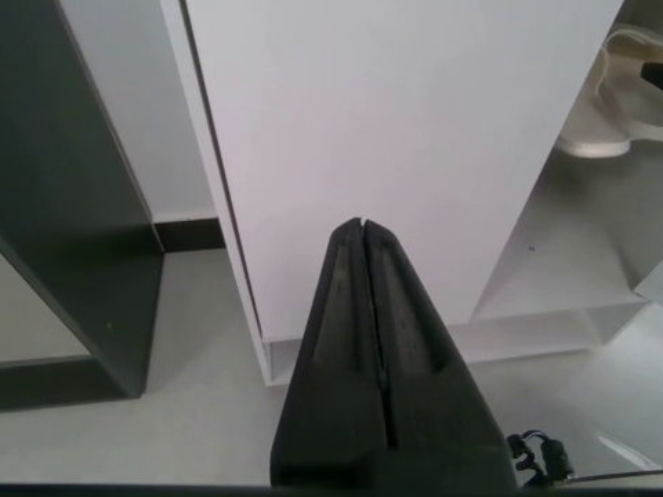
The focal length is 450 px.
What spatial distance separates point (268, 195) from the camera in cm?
34.6

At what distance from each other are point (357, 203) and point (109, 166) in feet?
1.235

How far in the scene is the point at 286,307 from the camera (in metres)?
0.470

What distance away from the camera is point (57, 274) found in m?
0.430

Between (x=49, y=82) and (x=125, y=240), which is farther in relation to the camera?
(x=125, y=240)

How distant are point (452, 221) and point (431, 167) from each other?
0.070 meters

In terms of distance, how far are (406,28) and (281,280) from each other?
25.2 centimetres

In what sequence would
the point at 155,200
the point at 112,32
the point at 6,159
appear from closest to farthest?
the point at 6,159 < the point at 112,32 < the point at 155,200

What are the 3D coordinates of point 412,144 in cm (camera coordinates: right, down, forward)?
(5.8, -7.4, 32.3)

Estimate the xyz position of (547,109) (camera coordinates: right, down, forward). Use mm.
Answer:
(150, -96, 313)

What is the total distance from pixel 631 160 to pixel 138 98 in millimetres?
623

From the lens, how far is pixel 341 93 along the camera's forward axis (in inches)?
11.22

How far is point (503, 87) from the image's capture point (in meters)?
0.296

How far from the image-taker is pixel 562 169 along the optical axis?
27.24 inches

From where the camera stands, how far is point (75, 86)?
49.7cm

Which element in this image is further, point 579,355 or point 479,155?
point 579,355

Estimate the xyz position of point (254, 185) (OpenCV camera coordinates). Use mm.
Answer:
(-57, -47, 337)

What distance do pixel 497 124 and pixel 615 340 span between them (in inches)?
21.00

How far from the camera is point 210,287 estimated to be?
2.412ft

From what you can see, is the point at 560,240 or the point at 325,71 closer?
the point at 325,71

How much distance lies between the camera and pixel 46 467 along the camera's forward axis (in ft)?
1.836

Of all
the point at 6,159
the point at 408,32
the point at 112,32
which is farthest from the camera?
the point at 112,32

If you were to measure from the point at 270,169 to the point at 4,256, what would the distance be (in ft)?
0.782
